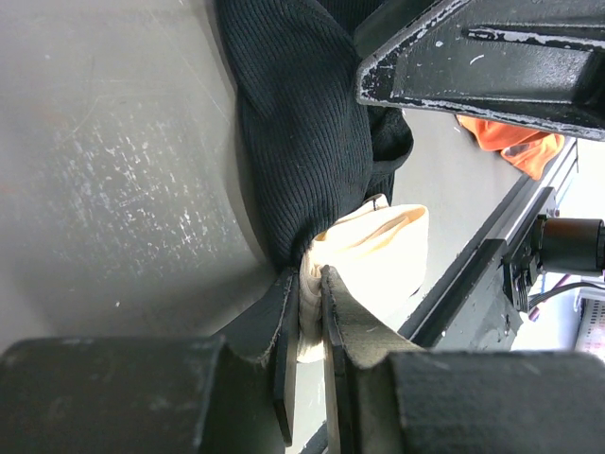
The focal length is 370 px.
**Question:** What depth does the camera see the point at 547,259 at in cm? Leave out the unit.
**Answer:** 40.2

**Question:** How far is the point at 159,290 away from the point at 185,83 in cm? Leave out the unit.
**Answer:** 6.7

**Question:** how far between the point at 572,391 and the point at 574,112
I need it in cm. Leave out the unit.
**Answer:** 11.4

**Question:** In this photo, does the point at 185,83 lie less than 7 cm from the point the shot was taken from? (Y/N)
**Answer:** N

